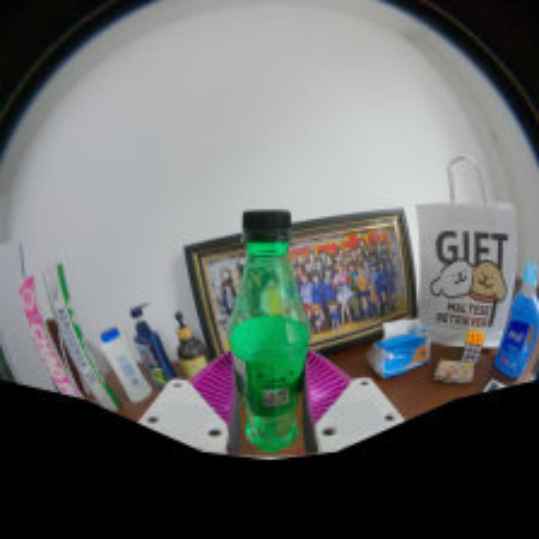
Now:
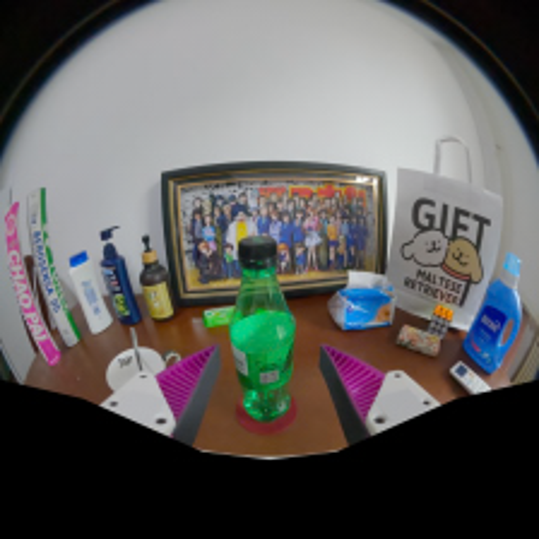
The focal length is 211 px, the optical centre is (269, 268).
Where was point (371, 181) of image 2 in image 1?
[392, 221]
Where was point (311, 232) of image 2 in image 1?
[342, 287]
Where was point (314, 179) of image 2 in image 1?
[336, 232]
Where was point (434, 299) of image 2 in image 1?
[465, 327]
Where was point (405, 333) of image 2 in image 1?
[441, 368]
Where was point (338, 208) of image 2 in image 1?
[364, 257]
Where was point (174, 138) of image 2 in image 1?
[190, 207]
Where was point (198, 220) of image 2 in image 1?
[229, 291]
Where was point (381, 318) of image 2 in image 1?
[418, 359]
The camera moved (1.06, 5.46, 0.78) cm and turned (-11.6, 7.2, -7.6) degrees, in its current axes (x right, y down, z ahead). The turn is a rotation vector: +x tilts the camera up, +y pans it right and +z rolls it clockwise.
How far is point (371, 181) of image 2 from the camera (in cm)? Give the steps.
Same point in image 1: (392, 221)
Lens distortion: too large to triangulate
Depth ~ 52.0 cm
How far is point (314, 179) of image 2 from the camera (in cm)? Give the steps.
Same point in image 1: (336, 232)
Lens distortion: too large to triangulate
Depth ~ 50.8 cm
